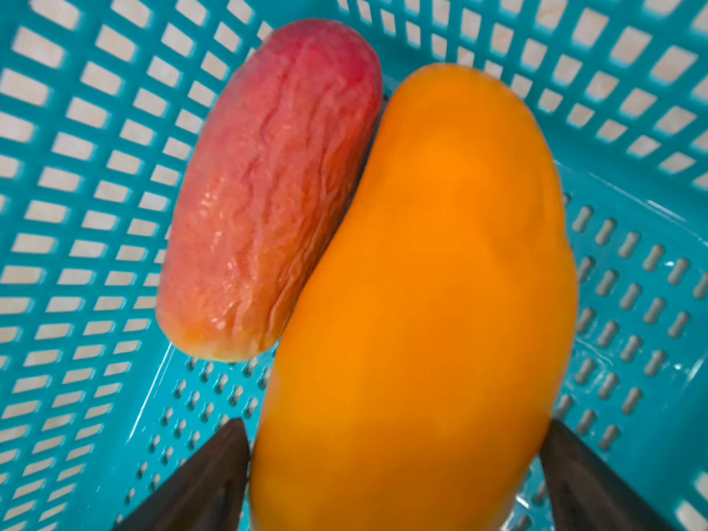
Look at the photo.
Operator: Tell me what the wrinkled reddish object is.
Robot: It looks like a mango with shriveled skin.
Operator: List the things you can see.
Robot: I can see an orange fruit, a wrinkled reddish fruit, a teal basket and dark gripper fingers.
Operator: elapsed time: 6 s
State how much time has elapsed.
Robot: 6 seconds
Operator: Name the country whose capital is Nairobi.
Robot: Nairobi is the capital of Kenya.
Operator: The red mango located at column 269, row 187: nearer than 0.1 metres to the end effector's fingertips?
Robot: yes
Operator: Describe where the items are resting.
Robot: They are inside a plastic container with rows of holes in it.
